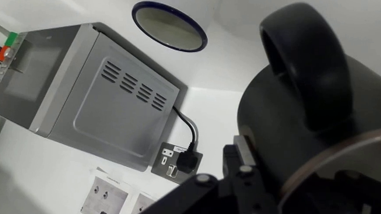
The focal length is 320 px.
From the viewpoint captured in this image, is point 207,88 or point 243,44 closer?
point 243,44

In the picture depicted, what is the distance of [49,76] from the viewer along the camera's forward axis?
0.591 meters

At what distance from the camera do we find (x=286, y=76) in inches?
6.28

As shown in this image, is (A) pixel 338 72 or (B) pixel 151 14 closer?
(A) pixel 338 72

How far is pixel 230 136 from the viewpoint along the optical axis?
0.629 meters

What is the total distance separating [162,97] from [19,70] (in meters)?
0.318

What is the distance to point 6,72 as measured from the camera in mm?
762

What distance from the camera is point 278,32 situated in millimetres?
123

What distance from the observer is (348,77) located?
117 millimetres

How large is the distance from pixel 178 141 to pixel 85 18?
313 mm

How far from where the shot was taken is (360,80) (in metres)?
0.141

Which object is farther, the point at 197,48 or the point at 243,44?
the point at 243,44

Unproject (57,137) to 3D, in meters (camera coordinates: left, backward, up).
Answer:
(0.228, -0.550, -0.052)

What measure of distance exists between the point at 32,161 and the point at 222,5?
2.890 feet

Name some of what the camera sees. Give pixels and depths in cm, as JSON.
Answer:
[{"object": "handle", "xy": [326, 71], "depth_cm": 11.5}, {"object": "black mug", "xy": [365, 88], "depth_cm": 13.5}]

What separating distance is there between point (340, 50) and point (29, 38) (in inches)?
30.82

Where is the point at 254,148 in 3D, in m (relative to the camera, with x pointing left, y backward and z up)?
(-0.031, -0.150, -0.020)

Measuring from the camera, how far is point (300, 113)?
5.29 inches
